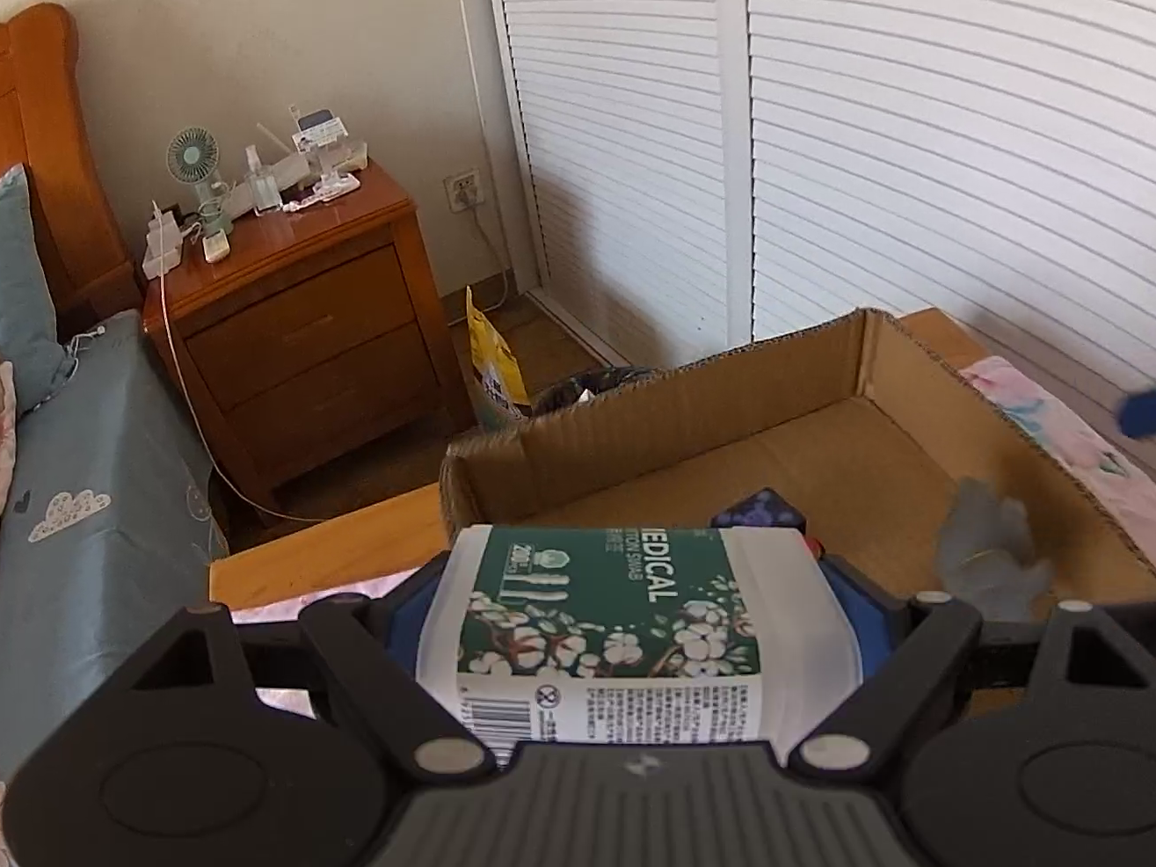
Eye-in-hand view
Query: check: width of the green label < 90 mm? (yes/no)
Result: Yes
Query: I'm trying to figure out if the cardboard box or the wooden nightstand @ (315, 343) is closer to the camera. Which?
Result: The cardboard box
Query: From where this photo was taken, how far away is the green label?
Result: 115 mm
